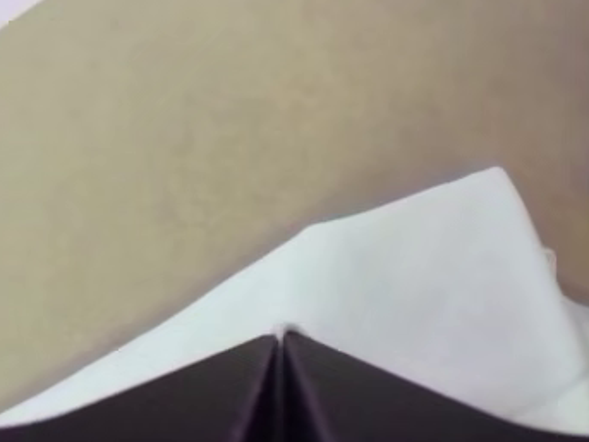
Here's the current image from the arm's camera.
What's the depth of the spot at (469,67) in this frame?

8.4 in from the camera.

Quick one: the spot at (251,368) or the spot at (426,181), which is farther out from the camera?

The spot at (426,181).

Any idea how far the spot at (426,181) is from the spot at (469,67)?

I'd say 1.9 in.

